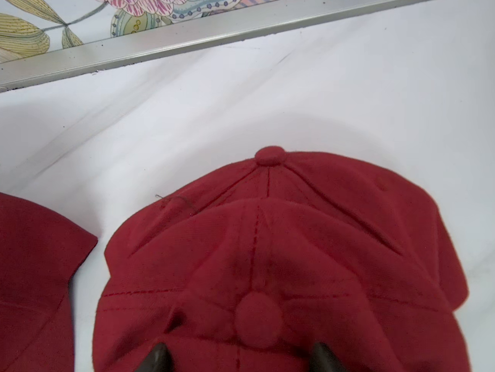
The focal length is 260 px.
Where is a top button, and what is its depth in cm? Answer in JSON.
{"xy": [271, 155], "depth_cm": 12.9}
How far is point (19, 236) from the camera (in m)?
0.15
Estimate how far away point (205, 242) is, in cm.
10.0
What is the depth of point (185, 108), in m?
0.20
